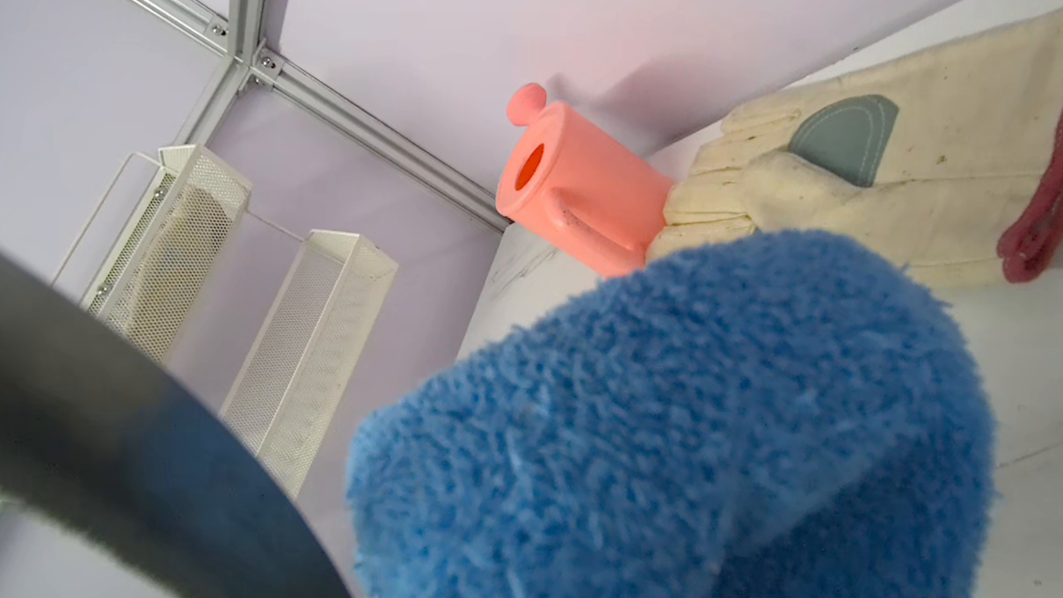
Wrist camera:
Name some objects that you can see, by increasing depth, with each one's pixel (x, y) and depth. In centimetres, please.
- pink watering can: [576, 187]; 43.2 cm
- white wire basket: [192, 204]; 56.4 cm
- white wire basket: [282, 403]; 57.1 cm

